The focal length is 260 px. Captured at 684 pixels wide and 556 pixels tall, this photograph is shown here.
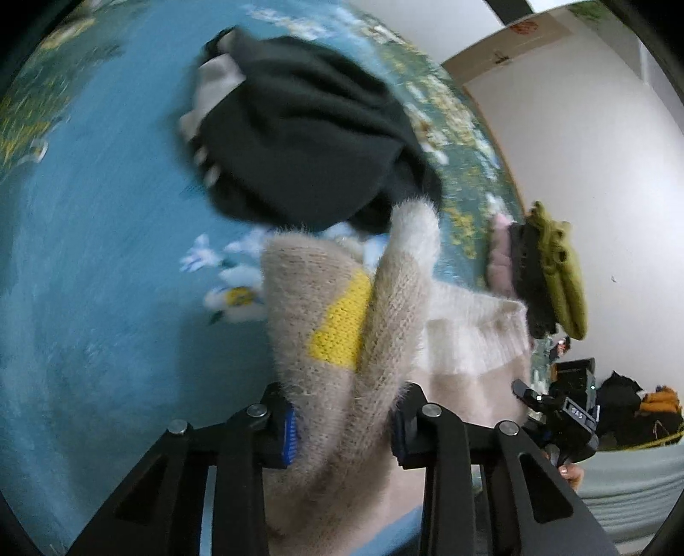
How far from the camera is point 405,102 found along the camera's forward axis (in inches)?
19.43

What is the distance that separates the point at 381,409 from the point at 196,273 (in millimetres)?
170

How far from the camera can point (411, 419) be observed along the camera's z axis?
77 mm

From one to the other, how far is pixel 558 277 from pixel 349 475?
19.66 inches

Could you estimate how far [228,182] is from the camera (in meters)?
0.198

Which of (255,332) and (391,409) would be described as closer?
(391,409)

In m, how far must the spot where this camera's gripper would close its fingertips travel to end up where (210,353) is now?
0.109

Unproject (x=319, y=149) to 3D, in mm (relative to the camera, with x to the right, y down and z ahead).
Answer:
(-21, -138, 221)

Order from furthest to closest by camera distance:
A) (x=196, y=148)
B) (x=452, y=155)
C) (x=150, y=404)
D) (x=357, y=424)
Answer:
(x=452, y=155) > (x=196, y=148) > (x=150, y=404) > (x=357, y=424)

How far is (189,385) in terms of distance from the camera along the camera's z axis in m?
0.162

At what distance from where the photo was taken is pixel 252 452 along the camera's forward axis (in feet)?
0.196

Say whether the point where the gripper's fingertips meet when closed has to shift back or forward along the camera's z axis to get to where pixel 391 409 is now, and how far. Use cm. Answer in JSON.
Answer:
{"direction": "back", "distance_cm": 4.6}

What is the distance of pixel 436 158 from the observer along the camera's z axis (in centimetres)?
49.3

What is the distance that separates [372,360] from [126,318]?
17.6 cm

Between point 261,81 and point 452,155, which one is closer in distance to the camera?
point 261,81

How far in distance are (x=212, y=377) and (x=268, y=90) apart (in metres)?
0.243

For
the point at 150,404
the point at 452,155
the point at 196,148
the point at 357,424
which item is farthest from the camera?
the point at 452,155

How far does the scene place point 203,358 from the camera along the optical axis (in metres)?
0.173

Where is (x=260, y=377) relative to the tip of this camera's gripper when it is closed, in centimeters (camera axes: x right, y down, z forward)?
(-6.4, 3.2, 6.5)

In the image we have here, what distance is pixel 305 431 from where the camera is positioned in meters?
0.081

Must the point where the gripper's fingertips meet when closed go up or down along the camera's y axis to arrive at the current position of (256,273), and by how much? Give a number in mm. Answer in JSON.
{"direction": "up", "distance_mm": 52}

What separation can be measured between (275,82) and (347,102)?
0.276ft

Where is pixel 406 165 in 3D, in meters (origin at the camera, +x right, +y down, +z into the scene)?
(0.090, -0.179, 0.326)

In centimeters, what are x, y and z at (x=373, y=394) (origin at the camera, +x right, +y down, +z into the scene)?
(1.1, 3.5, 8.6)

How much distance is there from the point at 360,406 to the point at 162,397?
154mm

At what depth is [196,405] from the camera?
0.161 m

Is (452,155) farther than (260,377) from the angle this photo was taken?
Yes
